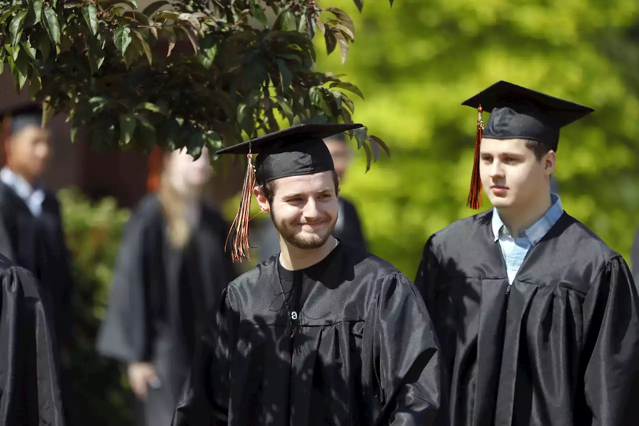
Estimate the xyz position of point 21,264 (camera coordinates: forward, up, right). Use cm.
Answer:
(1205, -31, -177)

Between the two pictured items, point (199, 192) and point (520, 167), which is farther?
point (199, 192)

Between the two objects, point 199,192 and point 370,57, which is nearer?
point 199,192

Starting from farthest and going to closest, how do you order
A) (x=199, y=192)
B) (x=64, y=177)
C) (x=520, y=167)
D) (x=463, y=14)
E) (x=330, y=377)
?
(x=64, y=177), (x=463, y=14), (x=199, y=192), (x=520, y=167), (x=330, y=377)

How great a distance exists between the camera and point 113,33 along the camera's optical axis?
265 inches

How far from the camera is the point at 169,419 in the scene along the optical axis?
41.2ft

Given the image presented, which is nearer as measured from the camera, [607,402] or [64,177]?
[607,402]

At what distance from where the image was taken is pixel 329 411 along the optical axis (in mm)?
6684

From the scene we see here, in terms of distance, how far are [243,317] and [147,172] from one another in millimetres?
16662

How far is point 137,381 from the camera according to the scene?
1272cm

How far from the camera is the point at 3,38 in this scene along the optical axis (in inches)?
257

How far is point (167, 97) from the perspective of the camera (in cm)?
750

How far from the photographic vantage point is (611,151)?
1644 cm

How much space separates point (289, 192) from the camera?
6852 mm

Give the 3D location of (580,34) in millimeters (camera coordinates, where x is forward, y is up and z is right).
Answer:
(16094, 1408, 2065)

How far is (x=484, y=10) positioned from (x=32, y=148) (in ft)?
14.7

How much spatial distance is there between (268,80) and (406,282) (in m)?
0.94

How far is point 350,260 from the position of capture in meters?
7.02

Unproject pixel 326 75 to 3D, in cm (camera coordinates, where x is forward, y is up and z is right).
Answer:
(746, 50, 2)

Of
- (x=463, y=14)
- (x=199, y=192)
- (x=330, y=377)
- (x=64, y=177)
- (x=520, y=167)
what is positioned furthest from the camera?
(x=64, y=177)

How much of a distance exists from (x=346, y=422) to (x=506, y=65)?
9.17 m

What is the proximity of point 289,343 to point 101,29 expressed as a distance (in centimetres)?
124

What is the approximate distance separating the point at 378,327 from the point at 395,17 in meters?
9.58
